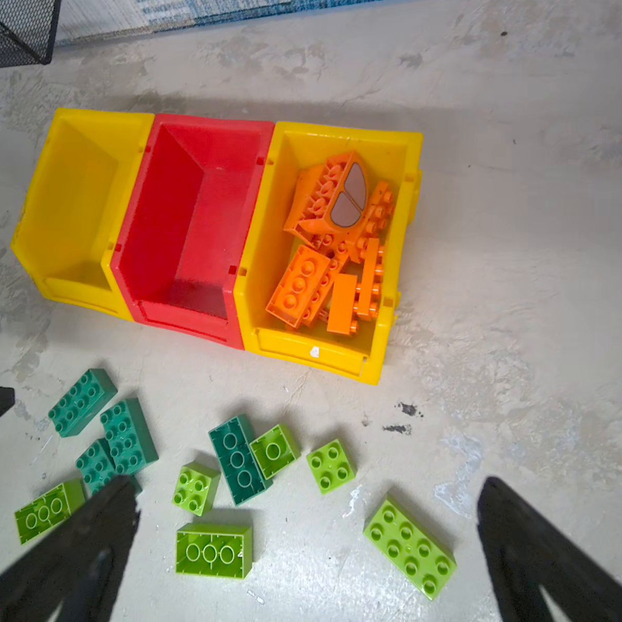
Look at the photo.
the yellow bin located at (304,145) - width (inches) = 4.6
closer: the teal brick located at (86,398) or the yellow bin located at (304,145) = yellow bin
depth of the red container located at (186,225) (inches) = 14.9
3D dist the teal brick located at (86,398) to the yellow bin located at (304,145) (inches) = 12.4
